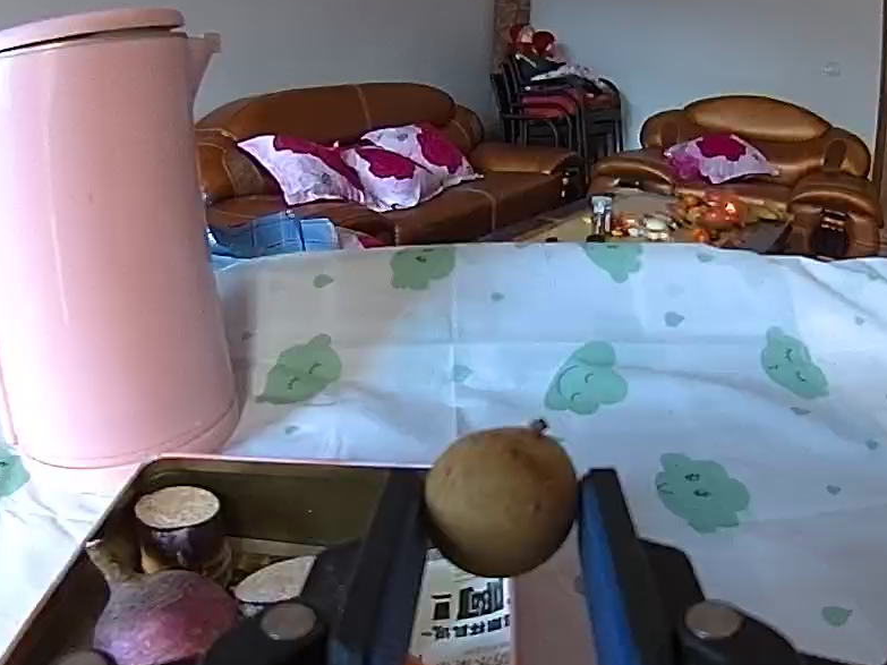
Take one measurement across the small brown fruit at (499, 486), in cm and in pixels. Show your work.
True size ≈ 2.5 cm
Endpoints: (490, 429), (514, 578)
Apparent size = √((514 − 490)² + (578 − 429)²) = 151 px
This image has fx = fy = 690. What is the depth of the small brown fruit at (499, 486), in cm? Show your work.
Depth = focal length × true size / apparent size = 690 × 2.5 / 151 = 11.4 cm
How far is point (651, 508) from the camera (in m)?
0.303
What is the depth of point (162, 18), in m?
0.277
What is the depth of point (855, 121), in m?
3.753
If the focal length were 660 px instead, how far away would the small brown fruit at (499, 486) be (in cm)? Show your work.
Depth = focal length × true size / apparent size = 660 × 2.5 / 151 = 10.9 cm
